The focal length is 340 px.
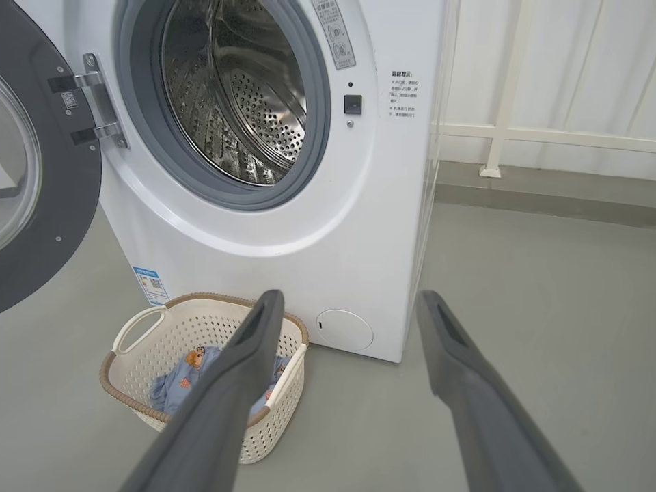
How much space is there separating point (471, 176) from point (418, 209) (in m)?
0.862

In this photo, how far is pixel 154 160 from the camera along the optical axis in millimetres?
548

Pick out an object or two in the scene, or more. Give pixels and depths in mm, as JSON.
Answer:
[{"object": "white railing", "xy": [585, 140], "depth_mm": 1004}]

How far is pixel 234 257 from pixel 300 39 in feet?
1.144

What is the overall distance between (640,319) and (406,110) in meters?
0.719

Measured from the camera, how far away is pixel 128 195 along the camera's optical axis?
58.4 centimetres

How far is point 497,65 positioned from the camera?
3.358 ft

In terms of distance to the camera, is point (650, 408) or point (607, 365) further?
point (607, 365)

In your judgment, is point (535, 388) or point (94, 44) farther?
point (535, 388)

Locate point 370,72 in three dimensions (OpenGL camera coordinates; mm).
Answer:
(46, 190, -367)

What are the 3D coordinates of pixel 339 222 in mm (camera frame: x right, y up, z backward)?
(15, 32, -472)

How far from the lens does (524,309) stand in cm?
72.1

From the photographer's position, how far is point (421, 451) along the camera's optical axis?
19.35 inches

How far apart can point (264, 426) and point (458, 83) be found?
3.678ft

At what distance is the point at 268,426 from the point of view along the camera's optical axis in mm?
438

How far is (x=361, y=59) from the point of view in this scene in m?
0.364

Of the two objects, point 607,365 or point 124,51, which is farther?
point 607,365

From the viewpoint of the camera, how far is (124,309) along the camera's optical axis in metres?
0.795
